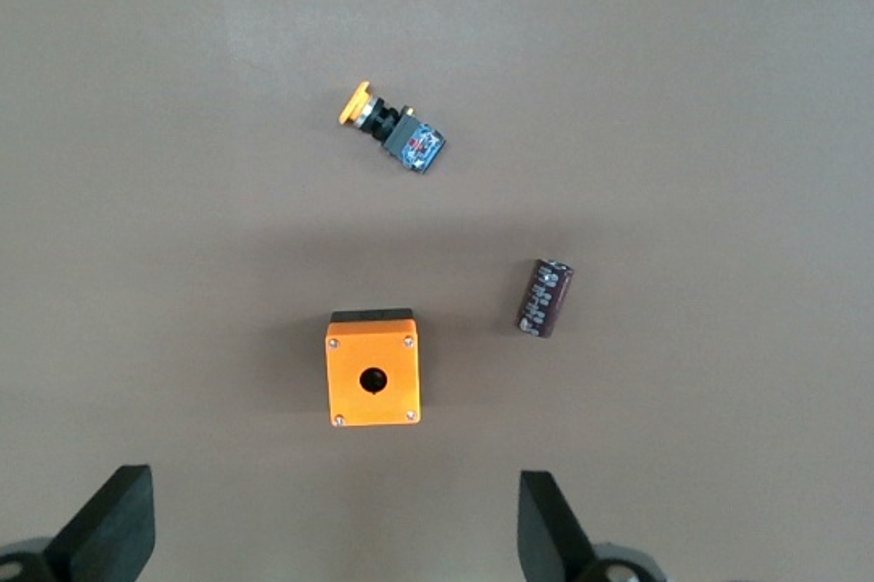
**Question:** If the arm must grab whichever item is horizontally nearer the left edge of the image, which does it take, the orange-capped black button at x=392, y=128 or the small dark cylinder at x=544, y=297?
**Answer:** the orange-capped black button

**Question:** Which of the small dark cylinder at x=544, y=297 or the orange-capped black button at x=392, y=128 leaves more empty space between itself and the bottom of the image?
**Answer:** the orange-capped black button

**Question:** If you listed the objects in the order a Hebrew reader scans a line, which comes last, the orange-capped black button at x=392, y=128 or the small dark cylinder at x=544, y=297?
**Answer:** the orange-capped black button

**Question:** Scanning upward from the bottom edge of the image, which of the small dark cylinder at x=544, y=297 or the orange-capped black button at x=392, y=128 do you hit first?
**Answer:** the small dark cylinder

